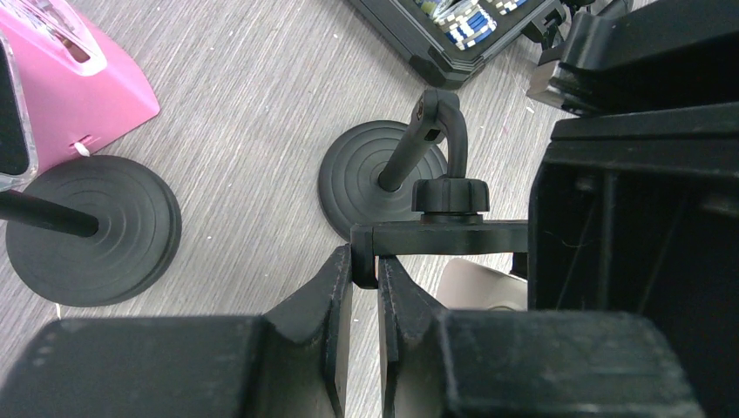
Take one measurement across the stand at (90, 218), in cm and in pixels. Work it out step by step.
Physical span ~ 10.8 cm
Edge pixels: (76, 160), (111, 303)
Span in the image = sqrt((111 - 76)**2 + (303 - 160)**2) = 147 px
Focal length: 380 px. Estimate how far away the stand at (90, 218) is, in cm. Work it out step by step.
Depth = focal length * physical span / span in the image = 380 * 10.8 / 147 = 27.9 cm
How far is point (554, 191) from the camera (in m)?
0.089
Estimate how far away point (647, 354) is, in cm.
3.2
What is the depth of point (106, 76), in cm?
24.7
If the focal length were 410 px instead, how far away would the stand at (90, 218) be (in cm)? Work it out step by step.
Depth = focal length * physical span / span in the image = 410 * 10.8 / 147 = 30.1 cm
